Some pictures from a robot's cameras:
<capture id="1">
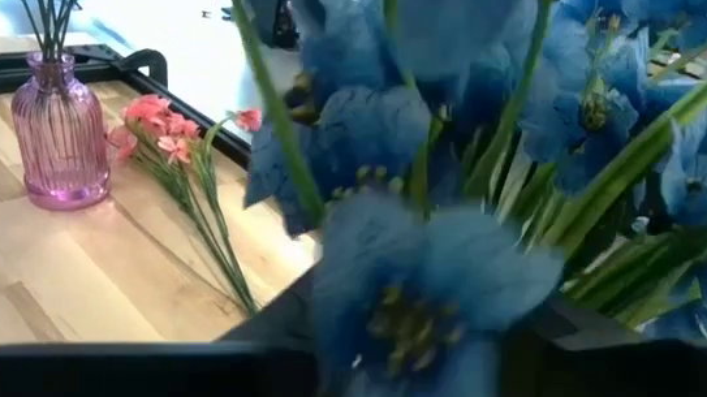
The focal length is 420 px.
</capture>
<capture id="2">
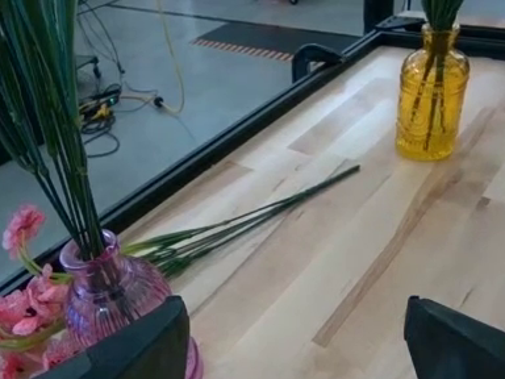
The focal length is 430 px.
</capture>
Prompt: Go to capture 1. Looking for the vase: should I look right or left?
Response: Left

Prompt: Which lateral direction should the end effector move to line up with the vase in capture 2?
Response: Right

